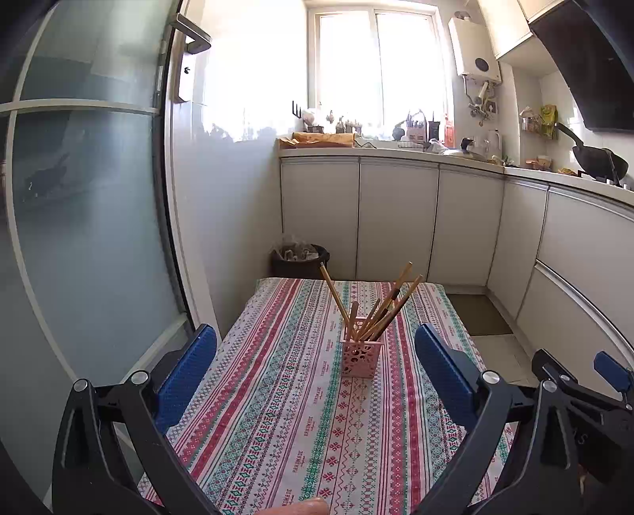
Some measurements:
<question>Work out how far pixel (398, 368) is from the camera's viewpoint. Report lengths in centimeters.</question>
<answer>Close to 44.5 cm.</answer>
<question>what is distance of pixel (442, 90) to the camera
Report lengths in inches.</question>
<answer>Roughly 52.9 in from the viewpoint.</answer>
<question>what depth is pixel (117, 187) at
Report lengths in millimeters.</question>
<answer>The depth is 236 mm.</answer>
